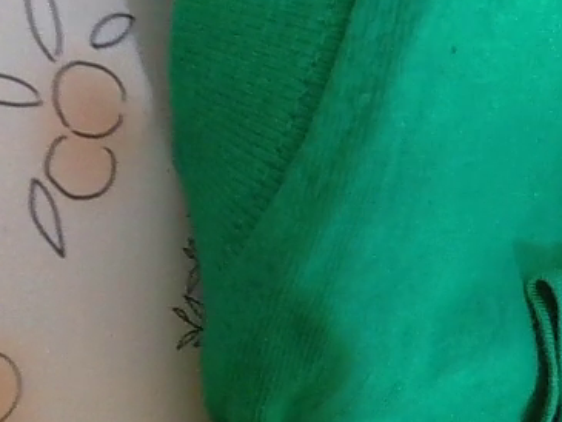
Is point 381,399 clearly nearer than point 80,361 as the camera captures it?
No

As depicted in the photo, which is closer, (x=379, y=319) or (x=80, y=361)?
(x=80, y=361)

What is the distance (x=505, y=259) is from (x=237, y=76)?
9.2cm

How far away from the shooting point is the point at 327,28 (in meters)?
0.07

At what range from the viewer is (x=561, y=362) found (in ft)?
0.51

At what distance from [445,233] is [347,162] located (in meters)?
0.04

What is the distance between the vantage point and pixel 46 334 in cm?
6.8

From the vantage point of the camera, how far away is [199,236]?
0.08m

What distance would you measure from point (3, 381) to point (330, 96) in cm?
5.1

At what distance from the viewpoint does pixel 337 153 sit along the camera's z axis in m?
0.08

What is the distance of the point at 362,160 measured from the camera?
81mm

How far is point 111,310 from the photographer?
74mm

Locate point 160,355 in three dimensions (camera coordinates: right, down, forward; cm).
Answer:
(-1.6, 2.0, 8.0)

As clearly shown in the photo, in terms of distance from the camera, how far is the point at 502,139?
0.13m

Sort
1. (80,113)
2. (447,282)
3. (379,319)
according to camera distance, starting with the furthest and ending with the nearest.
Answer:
(447,282) → (379,319) → (80,113)

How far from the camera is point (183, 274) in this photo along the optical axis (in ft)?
0.27

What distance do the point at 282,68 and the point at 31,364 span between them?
0.05 metres

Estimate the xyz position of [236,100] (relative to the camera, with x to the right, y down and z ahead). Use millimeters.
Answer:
(-6, -14, 76)

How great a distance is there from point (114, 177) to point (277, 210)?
2.1cm

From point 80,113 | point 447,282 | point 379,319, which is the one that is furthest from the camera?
point 447,282

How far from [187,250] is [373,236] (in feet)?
0.09

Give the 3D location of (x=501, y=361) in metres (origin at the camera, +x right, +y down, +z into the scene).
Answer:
(0.050, 0.034, 0.137)

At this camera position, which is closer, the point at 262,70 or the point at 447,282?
the point at 262,70
